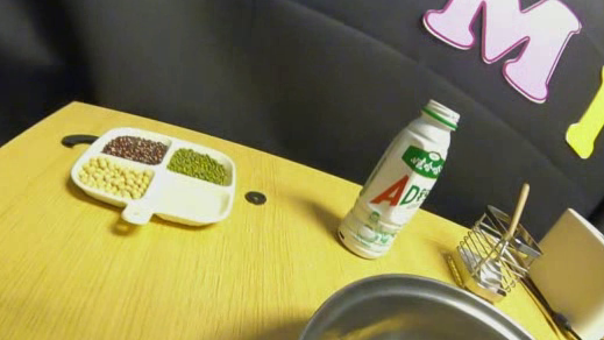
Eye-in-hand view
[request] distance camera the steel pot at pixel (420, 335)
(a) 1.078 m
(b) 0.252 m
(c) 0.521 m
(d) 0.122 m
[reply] b
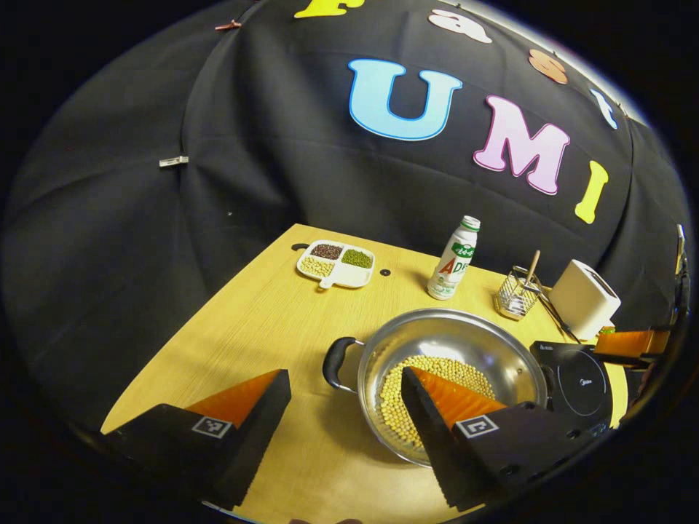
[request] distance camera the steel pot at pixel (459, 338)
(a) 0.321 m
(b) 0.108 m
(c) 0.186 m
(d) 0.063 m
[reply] a
